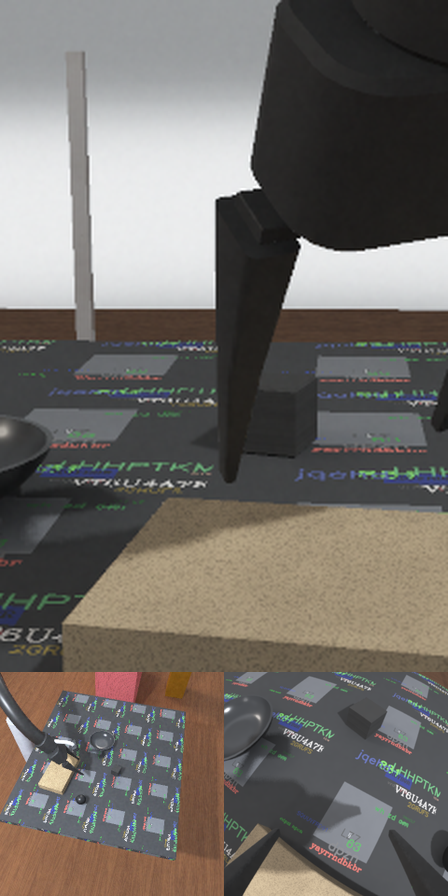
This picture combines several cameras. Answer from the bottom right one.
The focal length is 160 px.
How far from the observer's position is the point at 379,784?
0.610ft

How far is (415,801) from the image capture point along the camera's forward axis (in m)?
0.18

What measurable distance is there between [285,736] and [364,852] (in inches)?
6.87

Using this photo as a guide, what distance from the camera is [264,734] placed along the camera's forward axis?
0.20 meters

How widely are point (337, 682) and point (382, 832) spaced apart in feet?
0.88

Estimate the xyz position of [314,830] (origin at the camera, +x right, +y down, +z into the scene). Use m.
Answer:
(-0.022, 0.049, 0.162)

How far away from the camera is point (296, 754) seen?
0.20 meters

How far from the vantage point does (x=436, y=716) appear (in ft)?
0.82

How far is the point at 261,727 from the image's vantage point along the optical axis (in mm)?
202

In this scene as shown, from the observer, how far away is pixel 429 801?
0.18 metres

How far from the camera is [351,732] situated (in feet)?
0.70

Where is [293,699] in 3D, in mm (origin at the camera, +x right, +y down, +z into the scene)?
(-71, -142, 236)

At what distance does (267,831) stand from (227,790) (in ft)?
0.30

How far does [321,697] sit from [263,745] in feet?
0.41

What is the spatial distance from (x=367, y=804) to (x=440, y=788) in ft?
0.36

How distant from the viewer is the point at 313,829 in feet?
0.53

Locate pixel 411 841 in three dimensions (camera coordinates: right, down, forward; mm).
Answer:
(86, 66, 162)
